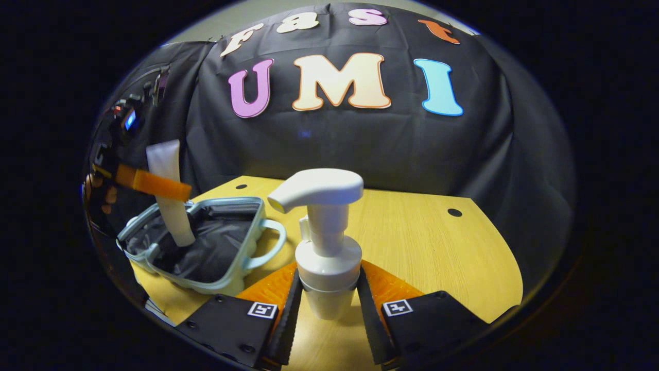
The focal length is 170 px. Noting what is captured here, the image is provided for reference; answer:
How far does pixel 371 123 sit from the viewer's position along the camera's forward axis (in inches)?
20.74

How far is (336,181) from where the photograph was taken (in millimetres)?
72

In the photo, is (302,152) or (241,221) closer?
(241,221)

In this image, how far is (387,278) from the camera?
99 mm

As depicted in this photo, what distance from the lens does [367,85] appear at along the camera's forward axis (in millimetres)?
476

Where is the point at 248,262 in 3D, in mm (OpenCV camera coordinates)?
(-144, 145, 240)

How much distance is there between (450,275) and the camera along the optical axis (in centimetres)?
21.3

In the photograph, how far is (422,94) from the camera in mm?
437

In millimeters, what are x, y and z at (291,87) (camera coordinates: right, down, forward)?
(-158, -470, 525)

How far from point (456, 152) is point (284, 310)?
0.705 m

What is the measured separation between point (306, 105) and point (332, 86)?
0.428 feet

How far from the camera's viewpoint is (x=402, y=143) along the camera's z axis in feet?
1.739

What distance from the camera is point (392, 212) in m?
0.470

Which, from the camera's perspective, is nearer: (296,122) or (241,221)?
(241,221)

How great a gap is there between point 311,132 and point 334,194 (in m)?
0.580

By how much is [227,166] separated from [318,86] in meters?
0.644

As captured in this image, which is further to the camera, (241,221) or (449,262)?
(241,221)

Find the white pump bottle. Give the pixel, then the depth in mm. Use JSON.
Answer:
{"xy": [324, 257], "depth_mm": 91}
